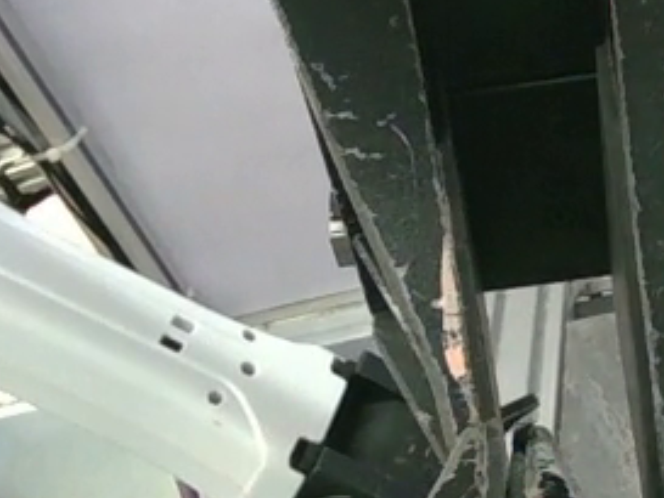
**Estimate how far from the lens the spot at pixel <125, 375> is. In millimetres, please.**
The camera is 401 millimetres from the spot at pixel <125, 375>.

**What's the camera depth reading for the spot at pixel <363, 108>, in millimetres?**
It's 160 millimetres away.

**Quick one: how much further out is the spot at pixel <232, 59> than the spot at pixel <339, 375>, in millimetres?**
The spot at pixel <232, 59> sits 265 millimetres further back.

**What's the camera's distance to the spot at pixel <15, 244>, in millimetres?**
That's 408 millimetres.

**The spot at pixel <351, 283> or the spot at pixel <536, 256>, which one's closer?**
the spot at pixel <536, 256>

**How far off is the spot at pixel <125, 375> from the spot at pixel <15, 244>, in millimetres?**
Somewhere around 62 millimetres.

